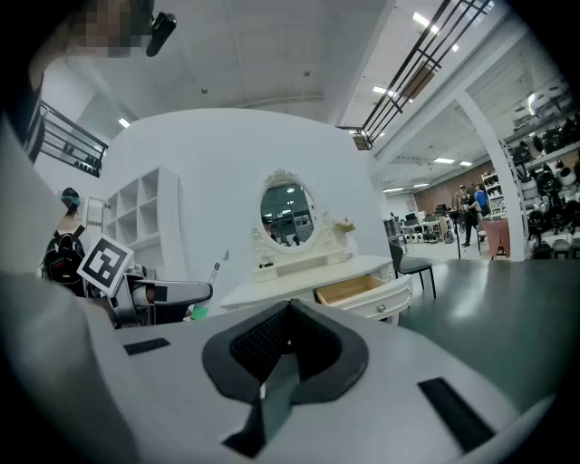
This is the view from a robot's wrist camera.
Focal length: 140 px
Question: Ranking the spot at pixel x=403, y=153 and the spot at pixel x=352, y=149 by distance from the camera, which comes out farther? Answer in a sentence.
Answer: Between the spot at pixel x=403, y=153 and the spot at pixel x=352, y=149, the greater distance from the camera belongs to the spot at pixel x=403, y=153.

Question: From this vantage point, how far off is the spot at pixel x=380, y=140? Report lengths in m. Answer in a sentence.
Answer: The spot at pixel x=380, y=140 lies at roughly 2.4 m from the camera.

Question: So how far away from us is the spot at pixel x=206, y=157 in this picture? Report lengths in m. Answer in a sentence.
Answer: From the viewpoint of this photo, the spot at pixel x=206, y=157 is 1.1 m away.

Question: Checking: how far is the spot at pixel x=381, y=178 from my camera right now? Report lengths in m. Answer in a sentence.
Answer: Relative to the camera, the spot at pixel x=381, y=178 sits at a depth of 3.8 m.

Question: Tell me the depth offset from the spot at pixel x=379, y=155 to the spot at pixel x=384, y=204. Report lengths in m. Answer in a sentence.
Answer: The depth gap between the spot at pixel x=379, y=155 and the farther spot at pixel x=384, y=204 is 1.4 m.

Question: For the log: distance between the spot at pixel x=403, y=153 and the spot at pixel x=381, y=178? Report lengths in m. Answer in a sentence.
Answer: The real-world distance between the spot at pixel x=403, y=153 and the spot at pixel x=381, y=178 is approximately 1.3 m.

